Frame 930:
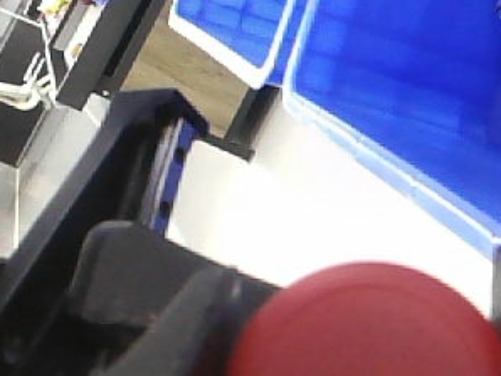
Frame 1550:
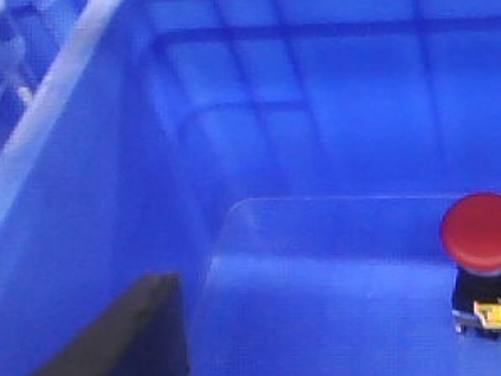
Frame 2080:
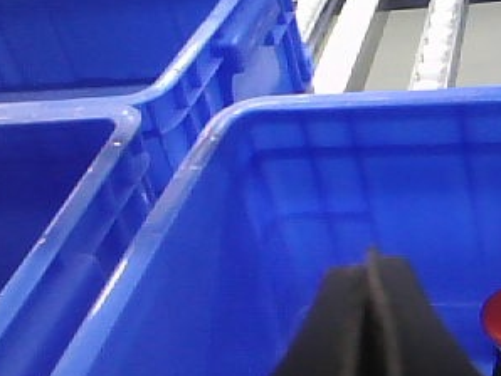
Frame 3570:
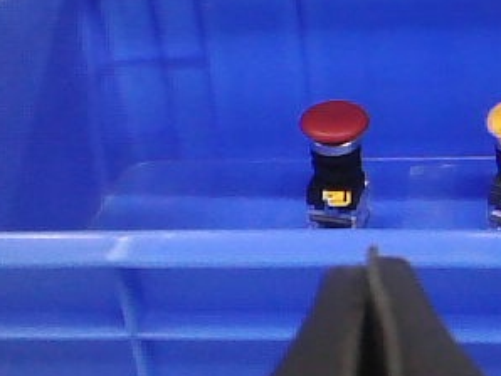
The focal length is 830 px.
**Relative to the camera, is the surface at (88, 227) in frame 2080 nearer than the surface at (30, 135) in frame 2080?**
yes

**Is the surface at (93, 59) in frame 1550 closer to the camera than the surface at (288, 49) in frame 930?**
yes

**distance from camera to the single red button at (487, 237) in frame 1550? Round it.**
14 inches

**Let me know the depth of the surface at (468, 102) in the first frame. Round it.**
23 inches

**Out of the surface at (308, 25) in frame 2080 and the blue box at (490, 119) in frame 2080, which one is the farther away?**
the surface at (308, 25) in frame 2080

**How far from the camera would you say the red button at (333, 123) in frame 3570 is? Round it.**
18 inches

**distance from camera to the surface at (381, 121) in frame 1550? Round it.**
16 inches

